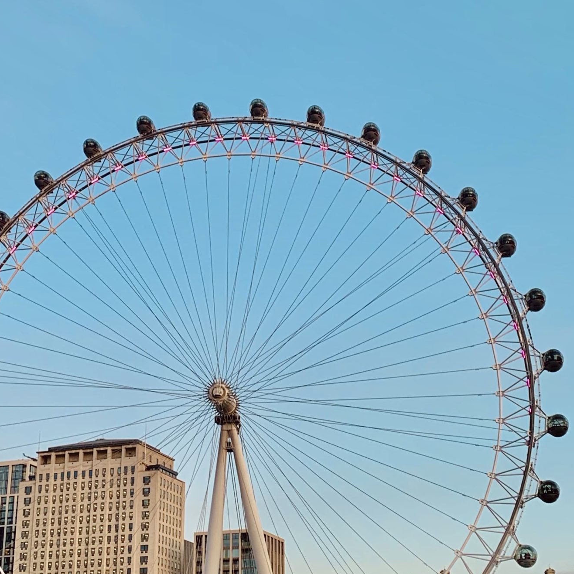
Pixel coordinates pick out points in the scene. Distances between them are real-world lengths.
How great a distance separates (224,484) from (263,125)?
23.2m

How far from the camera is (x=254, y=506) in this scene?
71.7 m

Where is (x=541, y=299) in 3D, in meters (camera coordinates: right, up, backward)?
(15.63, -0.79, -72.14)

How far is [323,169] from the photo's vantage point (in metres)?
74.2

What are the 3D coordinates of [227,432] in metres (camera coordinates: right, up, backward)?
(-3.76, -9.14, -73.03)

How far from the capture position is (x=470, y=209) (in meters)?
73.3

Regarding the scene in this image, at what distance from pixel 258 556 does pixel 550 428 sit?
19.7 metres

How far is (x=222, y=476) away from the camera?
7273cm

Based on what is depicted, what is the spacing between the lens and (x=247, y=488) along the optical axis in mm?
72284

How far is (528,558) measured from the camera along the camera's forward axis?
6893 cm

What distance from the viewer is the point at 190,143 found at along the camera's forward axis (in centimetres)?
7627

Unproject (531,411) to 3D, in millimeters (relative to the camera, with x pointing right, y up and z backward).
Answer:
(14689, -7497, -70831)

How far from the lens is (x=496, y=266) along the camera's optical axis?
72.6 meters

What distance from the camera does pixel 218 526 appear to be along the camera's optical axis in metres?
73.2
